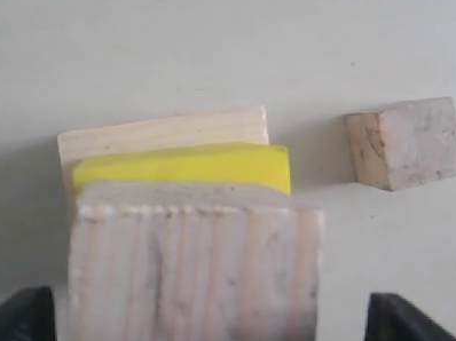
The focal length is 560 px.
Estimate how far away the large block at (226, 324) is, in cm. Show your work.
True size ≈ 4.6 cm
Opposite edges: (70, 319), (314, 328)
Size in the image = √((314 - 70)² + (328 - 319)²) = 244 px
Distance = focal length × true size / size in the image = 560 × 4.6 / 244 = 10.6 cm
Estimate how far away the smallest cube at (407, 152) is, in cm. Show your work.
True size ≈ 4.0 cm
Opposite edges: (397, 104), (414, 185)
Size in the image = √((414 - 397)² + (185 - 104)²) = 83 px
Distance = focal length × true size / size in the image = 560 × 4.0 / 83 = 27.0 cm
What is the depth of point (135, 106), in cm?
28.7
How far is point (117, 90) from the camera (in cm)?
28.4
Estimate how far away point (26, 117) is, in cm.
27.9
